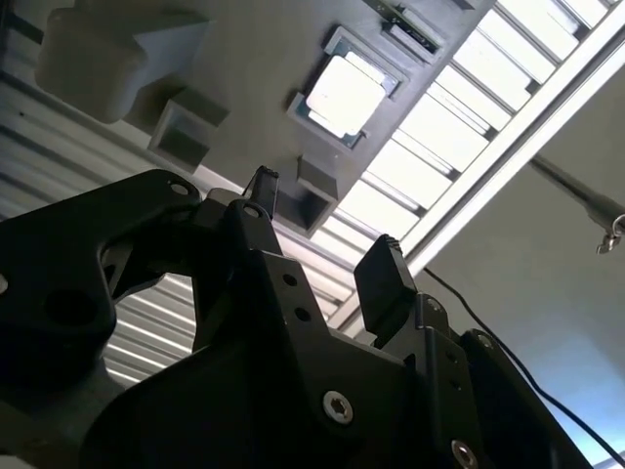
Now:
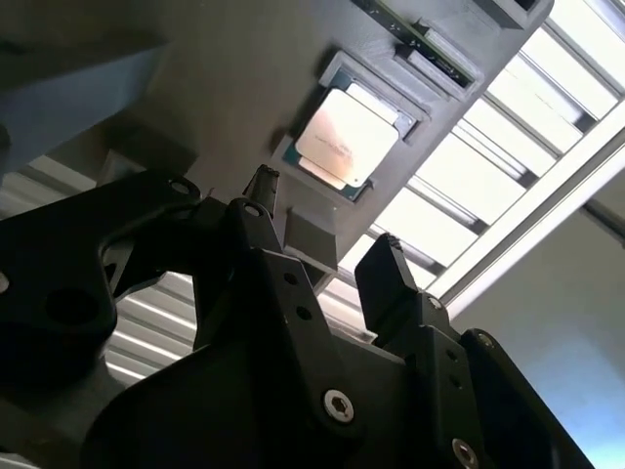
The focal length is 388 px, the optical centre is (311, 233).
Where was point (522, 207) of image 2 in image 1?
[487, 157]
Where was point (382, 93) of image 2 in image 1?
[372, 59]
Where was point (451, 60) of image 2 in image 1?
[422, 32]
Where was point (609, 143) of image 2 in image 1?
[552, 103]
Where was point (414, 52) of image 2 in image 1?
[394, 26]
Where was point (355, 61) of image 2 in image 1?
[352, 34]
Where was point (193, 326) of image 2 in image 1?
hidden
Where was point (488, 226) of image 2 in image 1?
[460, 173]
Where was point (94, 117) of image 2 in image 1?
[166, 68]
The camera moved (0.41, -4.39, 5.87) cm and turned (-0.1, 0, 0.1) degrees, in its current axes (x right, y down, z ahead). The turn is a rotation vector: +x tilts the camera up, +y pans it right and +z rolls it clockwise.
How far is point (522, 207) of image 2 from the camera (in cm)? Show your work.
Match in image 1: (487, 157)
Lens distortion: small
With the camera's turn undone = (487, 157) rotated by (0.1, 0, -0.1) degrees = (487, 156)
Disparity in y = 156 - 207 = -51 px
Pixels from centre = 156 - 233 = -77 px
Depth = (focal length * move down - pixels from centre * move ahead) / disparity = (388 * (-4.39) - (-77) * 5.87) / (-51) = (-1703.32 - (-451.99)) / (-51) = -1251.33 / (-51) = 24.5 cm
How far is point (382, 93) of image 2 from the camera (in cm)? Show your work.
Match in image 1: (372, 59)
Lens distortion: small
With the camera's turn undone = (372, 59) rotated by (0.1, 0, -0.1) degrees = (372, 58)
Disparity in y = 58 - 93 = -35 px
Pixels from centre = 58 - 233 = -175 px
Depth = (focal length * move down - pixels from centre * move ahead) / disparity = (388 * (-4.39) - (-175) * 5.87) / (-35) = (-1703.32 - (-1027.25)) / (-35) = -676.07 / (-35) = 19.3 cm
